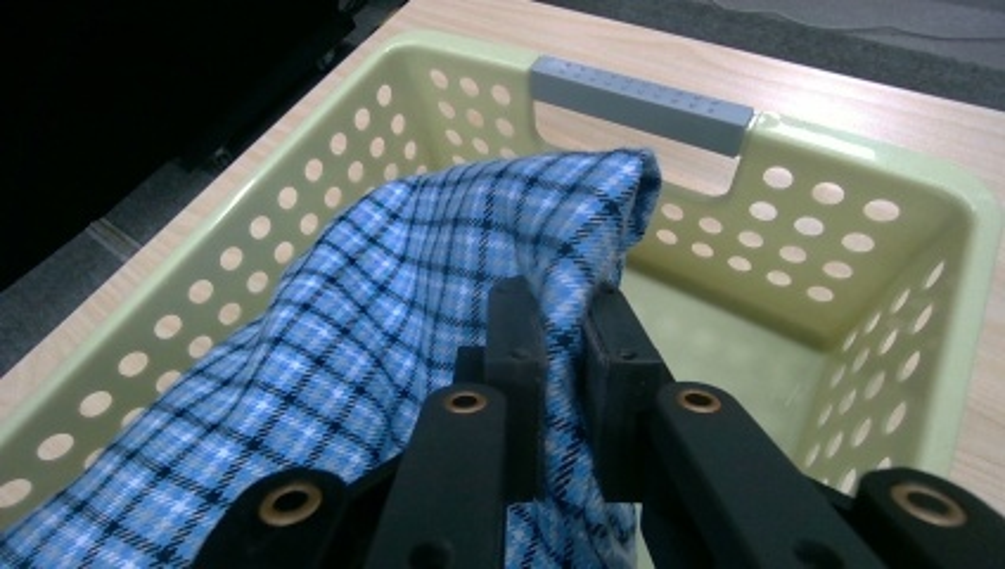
Question: Right or left: which direction should I push the pale green perforated basket near [807, 278] to widen its gap from the photo's centre line?
Answer: right

Question: If an object at the centre and the grey handle were listed from right to left, would the grey handle be listed before or after the centre object?
Answer: before

Question: Suppose the image is cut in two down the middle and only the right piece is saved. Is the grey handle in the saved piece?
Answer: yes

